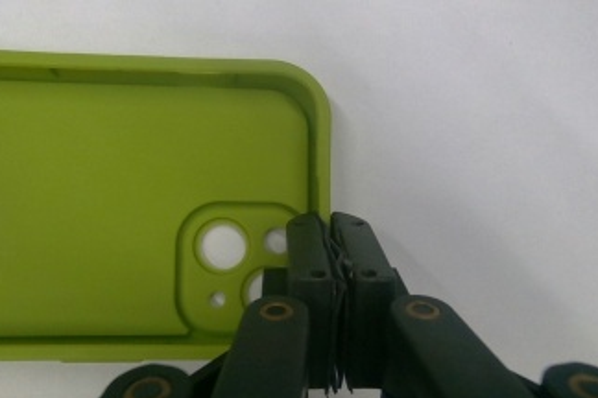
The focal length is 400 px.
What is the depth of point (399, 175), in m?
0.117
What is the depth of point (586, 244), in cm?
12.1
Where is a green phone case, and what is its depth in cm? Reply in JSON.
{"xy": [83, 159], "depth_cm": 9.3}
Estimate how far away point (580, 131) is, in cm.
12.4
